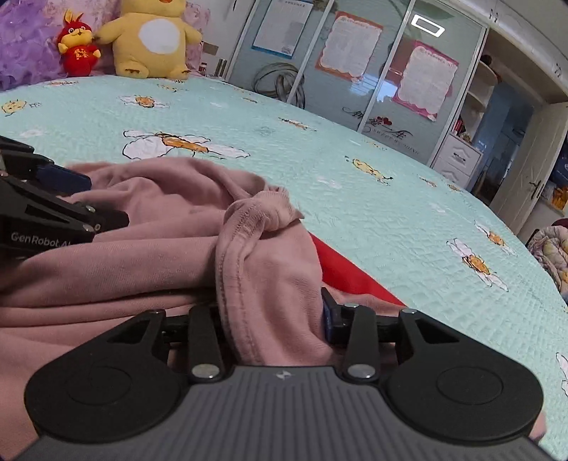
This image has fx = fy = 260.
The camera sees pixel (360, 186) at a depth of 18.7 in.
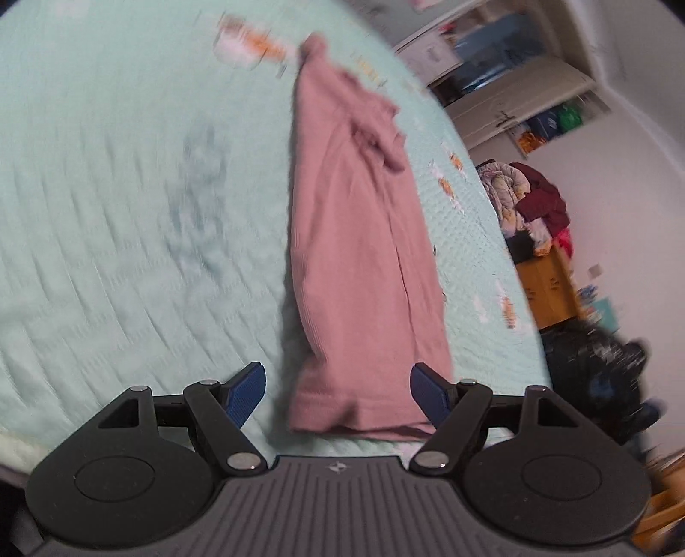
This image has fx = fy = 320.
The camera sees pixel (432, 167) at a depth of 26.1 in.
